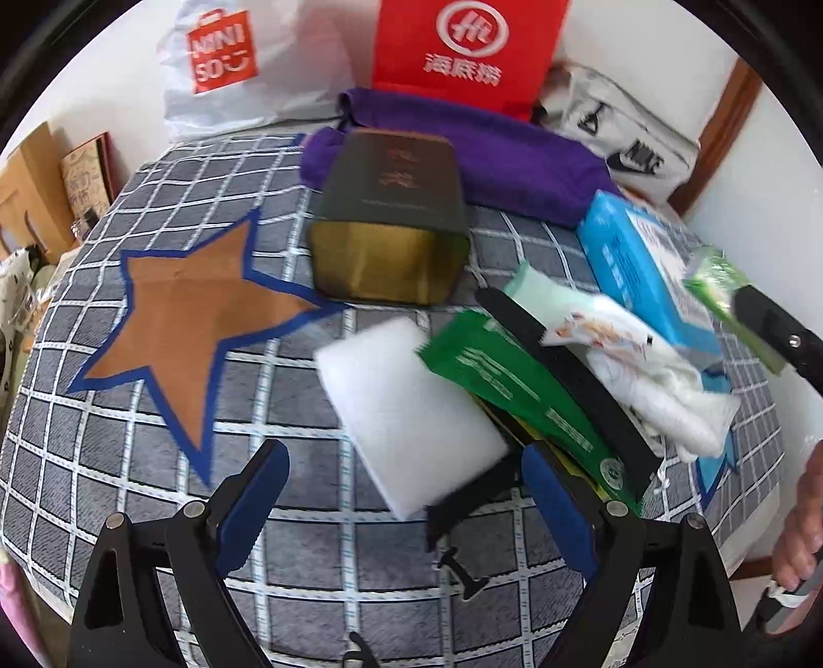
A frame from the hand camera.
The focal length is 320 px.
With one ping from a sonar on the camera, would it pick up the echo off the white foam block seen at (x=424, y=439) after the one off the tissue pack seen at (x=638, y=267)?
No.

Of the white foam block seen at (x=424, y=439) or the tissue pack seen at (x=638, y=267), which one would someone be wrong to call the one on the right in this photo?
The white foam block.

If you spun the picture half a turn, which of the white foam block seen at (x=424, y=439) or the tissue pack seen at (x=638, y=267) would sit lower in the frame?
The tissue pack.

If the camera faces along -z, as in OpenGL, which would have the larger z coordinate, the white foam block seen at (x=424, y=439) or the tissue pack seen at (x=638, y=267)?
The white foam block.

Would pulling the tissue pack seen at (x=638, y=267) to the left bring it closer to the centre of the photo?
Yes.

